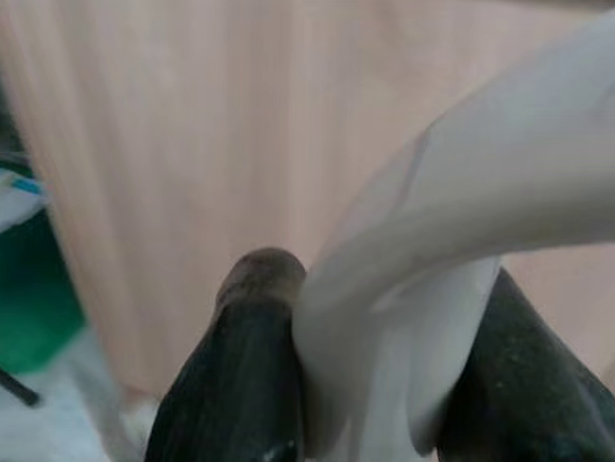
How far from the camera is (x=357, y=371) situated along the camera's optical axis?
2.49 inches

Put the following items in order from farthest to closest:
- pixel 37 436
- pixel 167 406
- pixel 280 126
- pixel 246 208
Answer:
pixel 37 436
pixel 246 208
pixel 280 126
pixel 167 406

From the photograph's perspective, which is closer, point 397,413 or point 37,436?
point 397,413

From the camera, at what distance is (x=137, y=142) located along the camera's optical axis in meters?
0.448

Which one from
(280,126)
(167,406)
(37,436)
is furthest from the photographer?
(37,436)

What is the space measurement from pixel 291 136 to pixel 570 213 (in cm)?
35.0

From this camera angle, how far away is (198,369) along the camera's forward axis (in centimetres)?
6.1

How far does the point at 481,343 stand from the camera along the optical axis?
6.5cm

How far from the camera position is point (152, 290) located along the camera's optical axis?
1.857 feet

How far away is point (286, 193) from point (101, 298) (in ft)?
0.948

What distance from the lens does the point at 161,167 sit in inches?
18.01

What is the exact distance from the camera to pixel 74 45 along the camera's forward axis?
40.4cm

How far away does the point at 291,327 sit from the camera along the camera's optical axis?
68mm

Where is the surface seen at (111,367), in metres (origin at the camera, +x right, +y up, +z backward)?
(-0.258, -0.179, -0.705)

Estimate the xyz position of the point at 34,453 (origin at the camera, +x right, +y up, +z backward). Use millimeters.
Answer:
(-405, -330, -781)

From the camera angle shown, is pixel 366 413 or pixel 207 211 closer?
pixel 366 413

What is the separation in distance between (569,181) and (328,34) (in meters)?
0.311

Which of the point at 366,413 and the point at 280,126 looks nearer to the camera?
the point at 366,413

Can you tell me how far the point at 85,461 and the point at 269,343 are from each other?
2.774 feet

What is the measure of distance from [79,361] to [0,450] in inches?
6.90

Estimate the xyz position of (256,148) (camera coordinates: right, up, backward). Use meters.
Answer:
(-0.039, 0.062, -0.418)

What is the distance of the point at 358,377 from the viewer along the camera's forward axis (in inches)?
2.51

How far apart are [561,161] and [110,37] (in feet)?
1.291
